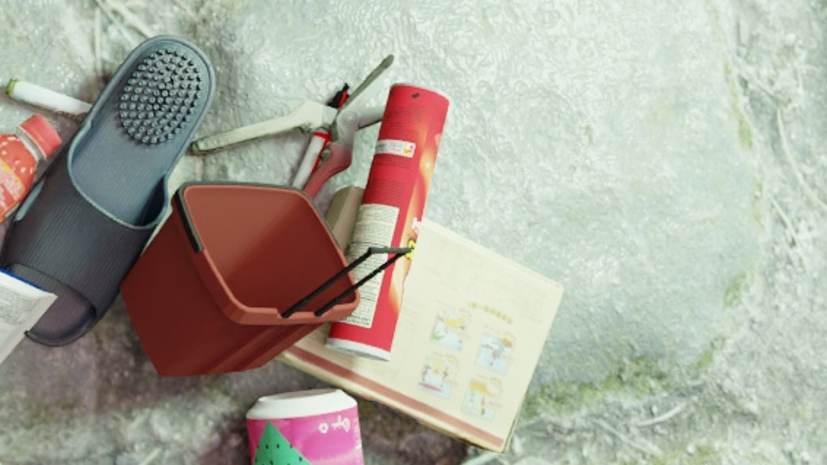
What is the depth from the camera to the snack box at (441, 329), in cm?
110.9
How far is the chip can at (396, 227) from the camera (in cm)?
105.0
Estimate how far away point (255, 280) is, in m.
0.916
